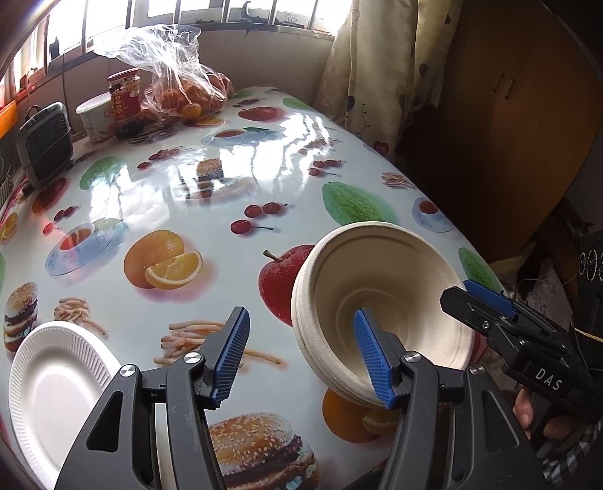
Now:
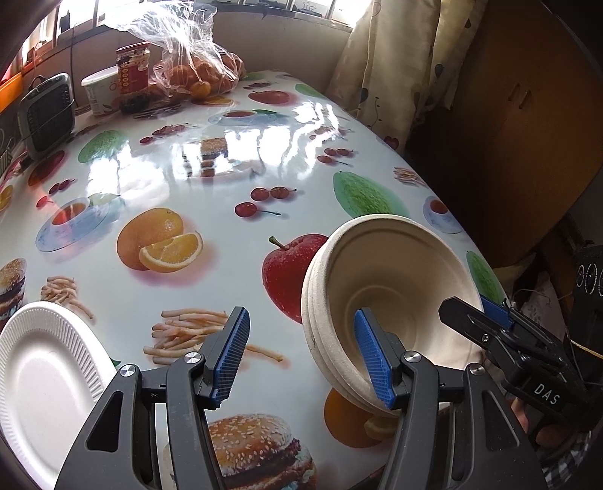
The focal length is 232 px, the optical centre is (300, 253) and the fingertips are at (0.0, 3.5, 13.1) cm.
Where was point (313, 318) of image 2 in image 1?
[301, 322]
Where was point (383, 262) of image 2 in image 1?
[369, 266]
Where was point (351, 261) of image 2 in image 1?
[338, 267]
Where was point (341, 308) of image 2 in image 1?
[332, 312]
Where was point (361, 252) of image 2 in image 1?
[348, 258]
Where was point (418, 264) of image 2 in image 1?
[406, 266]
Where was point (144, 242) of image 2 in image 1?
[148, 263]
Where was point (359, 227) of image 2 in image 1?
[342, 235]
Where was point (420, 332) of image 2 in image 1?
[411, 331]
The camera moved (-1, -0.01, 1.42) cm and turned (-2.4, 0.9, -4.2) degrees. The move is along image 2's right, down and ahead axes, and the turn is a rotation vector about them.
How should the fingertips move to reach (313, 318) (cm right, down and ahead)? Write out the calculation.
Match in image 1: (301, 322)
Lens distortion: small
With the camera's turn undone = (301, 322) rotated by (2.4, -0.9, 4.2) degrees = (293, 311)
Shift in x = 293 - 313 = -20 px
Pixels from centre = 293 - 300 = -7 px
Depth = (focal length × move right - pixels from centre × move ahead) / shift = (232 × (-1) - (-7) × 1.42) / (-20) = (-232 - (-9.94)) / (-20) = -222.06 / (-20) = 11.1 cm
Right of the camera = (x - centre x) × depth / focal length = (313 - 300) × 11.1 / 232 = 0.6 cm
Down from the camera = (y - centre y) × depth / focal length = (318 - 253) × 11.1 / 232 = 3.1 cm
Offset = (right, down, depth) - fingertips = (0.6, 3.1, 11.1) - (0.0, 3.5, 13.1) = (0.6, -0.4, -2.0) cm
Between the fingers? yes
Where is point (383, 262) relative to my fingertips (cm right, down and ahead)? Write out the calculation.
Match in image 1: (369, 266)
Lens distortion: too large to triangulate
Depth by eye ≈ 16.1 cm
Right of the camera ≈ 6.1 cm
Down from the camera ≈ 0.7 cm
Offset = (right, down, depth) - fingertips = (6.1, 0.7, 16.1) - (0.0, 3.5, 13.1) = (6.1, -2.8, 3.0) cm
Between the fingers? no
